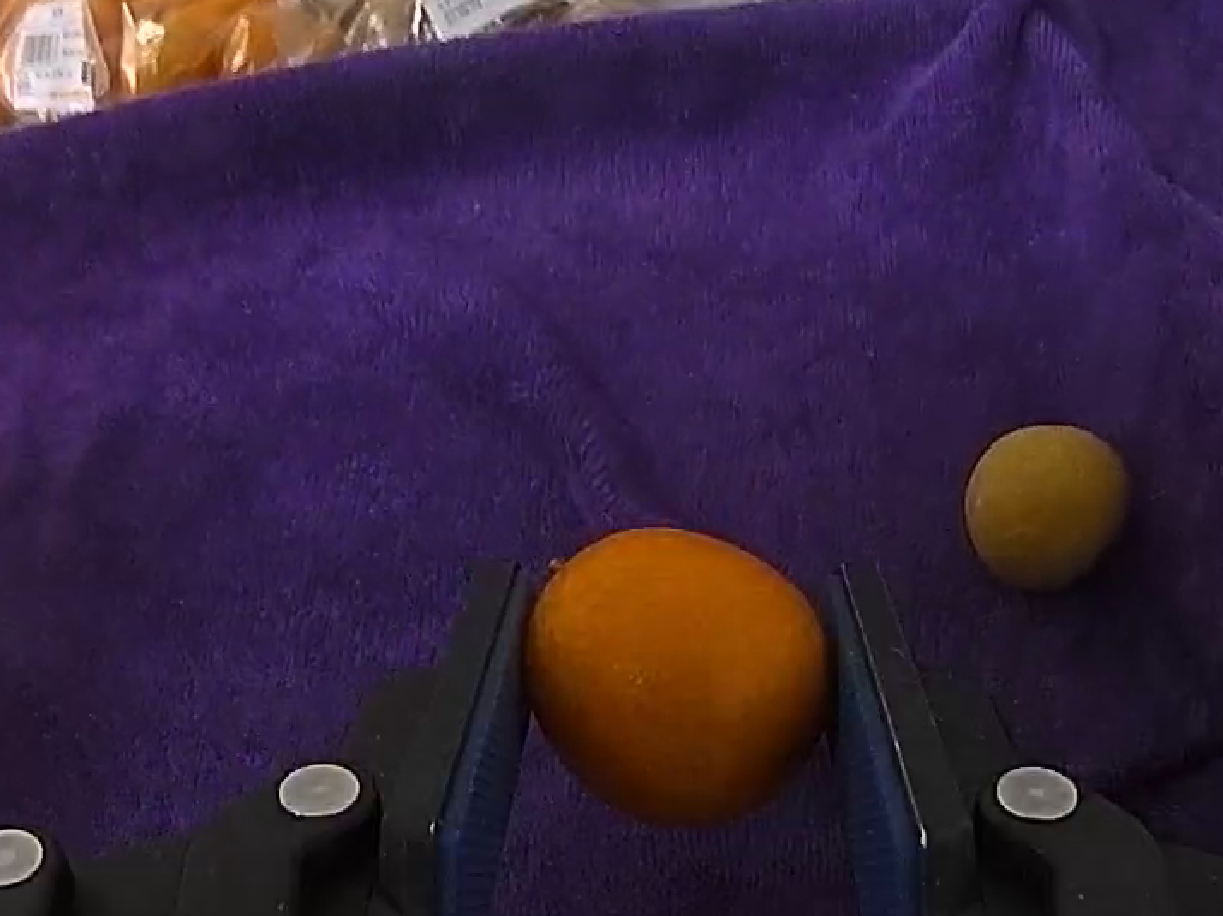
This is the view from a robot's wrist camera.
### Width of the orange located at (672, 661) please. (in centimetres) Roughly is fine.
3

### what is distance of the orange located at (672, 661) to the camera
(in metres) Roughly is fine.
0.10

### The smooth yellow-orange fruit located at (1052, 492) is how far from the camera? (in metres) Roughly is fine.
0.14

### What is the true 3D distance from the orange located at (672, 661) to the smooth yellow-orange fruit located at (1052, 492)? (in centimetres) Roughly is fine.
7

